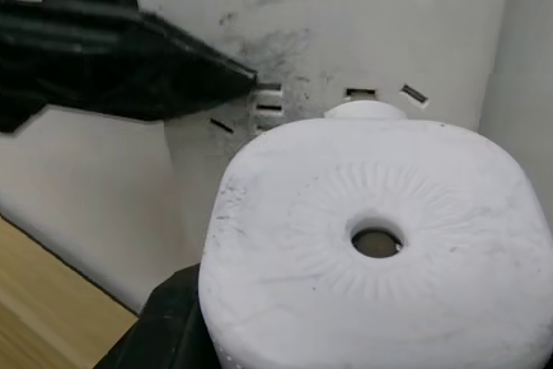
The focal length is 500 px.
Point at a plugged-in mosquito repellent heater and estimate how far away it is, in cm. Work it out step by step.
Location: (384, 286)
Opposite edges: (216, 347), (550, 236)
Size in the image = √((550 − 216)² + (347 − 236)²) = 352 px
True size ≈ 5.3 cm
Depth = focal length × true size / size in the image = 500 × 5.3 / 352 = 7.5 cm
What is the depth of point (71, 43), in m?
0.118
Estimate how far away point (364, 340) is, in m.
0.065
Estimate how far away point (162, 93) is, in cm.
13.3
